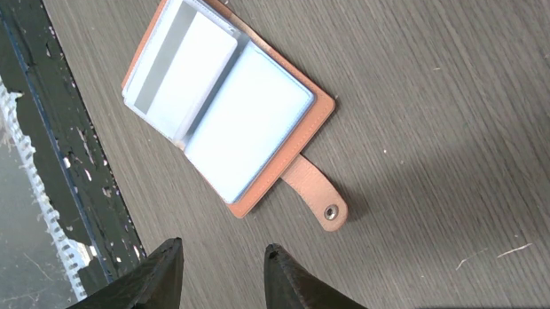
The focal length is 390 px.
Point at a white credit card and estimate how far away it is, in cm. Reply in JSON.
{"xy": [261, 102], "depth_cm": 25.3}
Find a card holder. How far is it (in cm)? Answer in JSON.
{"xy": [269, 155], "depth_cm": 25.5}
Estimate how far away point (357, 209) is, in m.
0.244
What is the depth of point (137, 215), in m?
0.352
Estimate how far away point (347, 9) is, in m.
0.225
